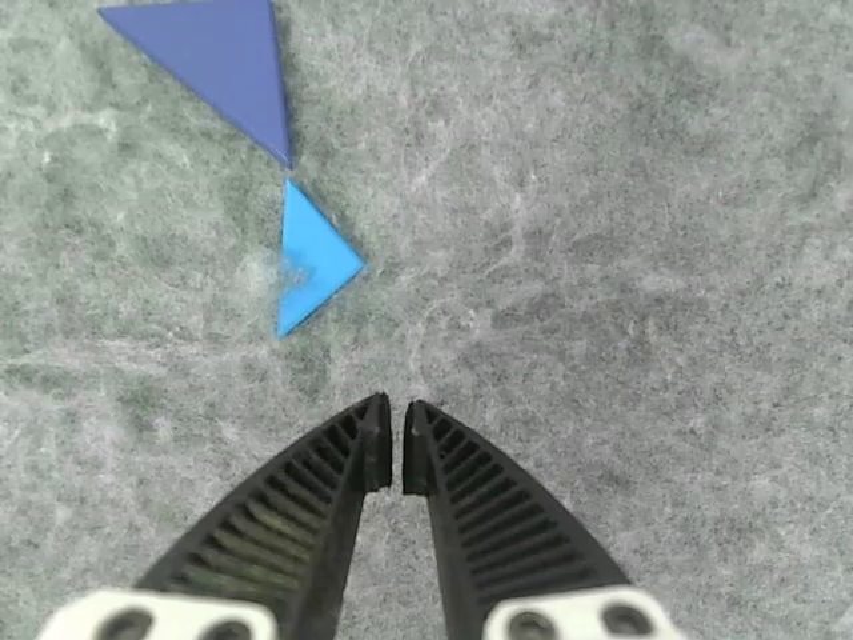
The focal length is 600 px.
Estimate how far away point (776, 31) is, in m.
0.20
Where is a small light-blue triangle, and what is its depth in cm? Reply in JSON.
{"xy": [312, 262], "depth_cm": 18.2}
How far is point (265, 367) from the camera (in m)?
0.19
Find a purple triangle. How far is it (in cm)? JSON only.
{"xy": [212, 62], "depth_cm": 17.5}
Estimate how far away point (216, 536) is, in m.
0.09
